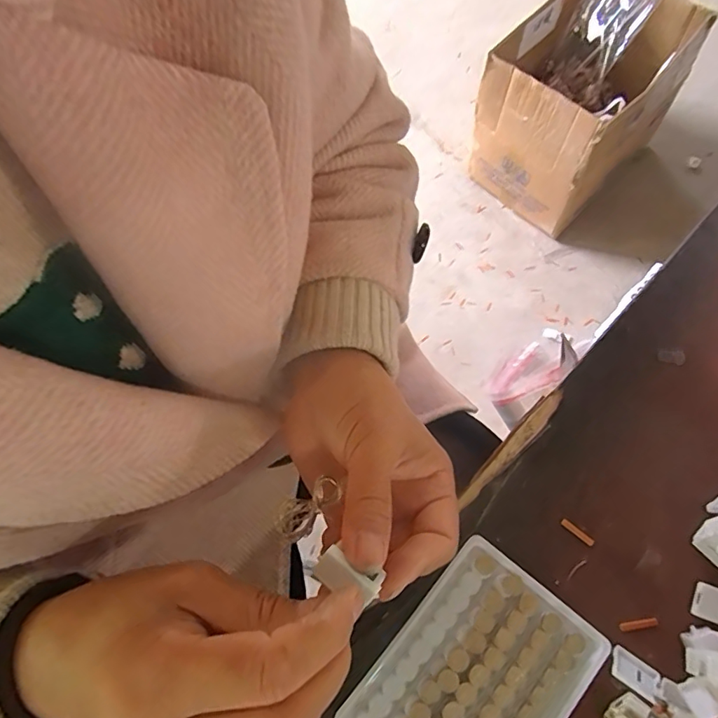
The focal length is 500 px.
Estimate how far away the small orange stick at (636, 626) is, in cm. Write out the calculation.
Edge pixels: (619, 628), (658, 622)
Physical size ≈ 2.3 cm
Apparent size = √((658 - 619)² + (628 - 622)²) = 39 px
Depth = focal length · physical size / apparent size = 500 · 2.3 / 39 = 29.5 cm
